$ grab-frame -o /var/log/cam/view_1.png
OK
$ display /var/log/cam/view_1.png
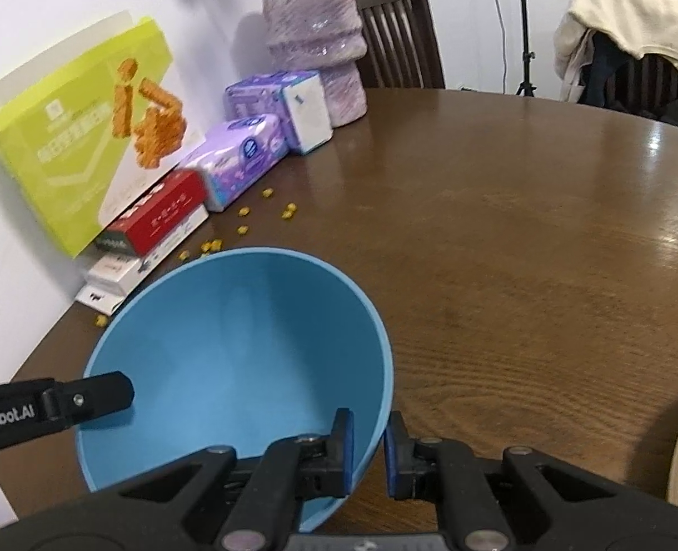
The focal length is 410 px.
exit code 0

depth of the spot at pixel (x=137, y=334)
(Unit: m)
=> approx. 0.188 m
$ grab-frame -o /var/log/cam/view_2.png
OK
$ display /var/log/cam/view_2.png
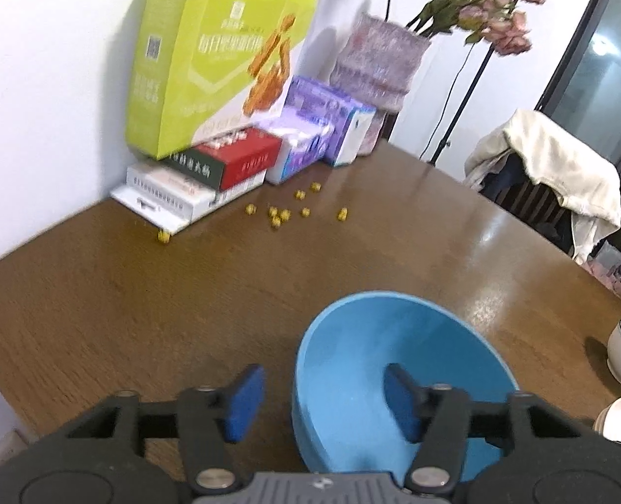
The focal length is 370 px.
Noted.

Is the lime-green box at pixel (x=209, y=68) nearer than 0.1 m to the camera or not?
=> no
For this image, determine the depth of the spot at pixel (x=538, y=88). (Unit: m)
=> approx. 1.531 m
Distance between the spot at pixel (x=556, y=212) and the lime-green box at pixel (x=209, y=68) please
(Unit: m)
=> approx. 1.479 m
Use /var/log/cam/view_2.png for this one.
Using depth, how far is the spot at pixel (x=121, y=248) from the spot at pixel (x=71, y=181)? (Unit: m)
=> approx. 0.086 m
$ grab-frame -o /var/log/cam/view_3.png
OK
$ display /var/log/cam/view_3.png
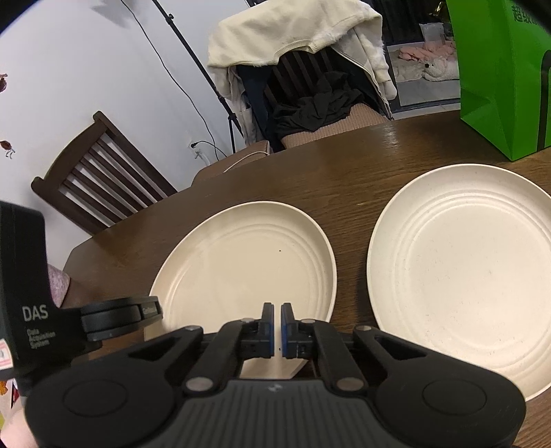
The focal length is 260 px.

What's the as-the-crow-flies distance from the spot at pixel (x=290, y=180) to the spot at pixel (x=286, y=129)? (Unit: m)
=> approx. 0.681 m
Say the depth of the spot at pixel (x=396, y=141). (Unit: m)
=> approx. 0.267 m
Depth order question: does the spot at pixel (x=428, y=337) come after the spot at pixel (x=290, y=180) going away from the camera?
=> no
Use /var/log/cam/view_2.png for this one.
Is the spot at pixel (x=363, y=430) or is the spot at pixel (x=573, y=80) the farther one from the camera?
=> the spot at pixel (x=573, y=80)
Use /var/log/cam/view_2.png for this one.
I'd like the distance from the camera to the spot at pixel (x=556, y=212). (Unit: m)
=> approx. 1.271 m
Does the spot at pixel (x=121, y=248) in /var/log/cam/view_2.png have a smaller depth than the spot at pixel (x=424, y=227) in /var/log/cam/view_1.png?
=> yes
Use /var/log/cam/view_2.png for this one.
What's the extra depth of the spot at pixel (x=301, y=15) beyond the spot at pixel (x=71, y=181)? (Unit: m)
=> approx. 0.065 m
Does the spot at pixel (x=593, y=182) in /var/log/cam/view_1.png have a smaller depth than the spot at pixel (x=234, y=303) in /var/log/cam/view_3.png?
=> no
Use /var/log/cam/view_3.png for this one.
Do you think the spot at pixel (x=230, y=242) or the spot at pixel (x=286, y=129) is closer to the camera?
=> the spot at pixel (x=230, y=242)
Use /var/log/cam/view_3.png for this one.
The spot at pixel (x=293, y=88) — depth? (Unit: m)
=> approx. 0.871 m
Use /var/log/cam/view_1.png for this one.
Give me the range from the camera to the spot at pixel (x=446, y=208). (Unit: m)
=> approx. 0.367 m
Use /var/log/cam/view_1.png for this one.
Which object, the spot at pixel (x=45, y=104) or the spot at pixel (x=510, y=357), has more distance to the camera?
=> the spot at pixel (x=45, y=104)
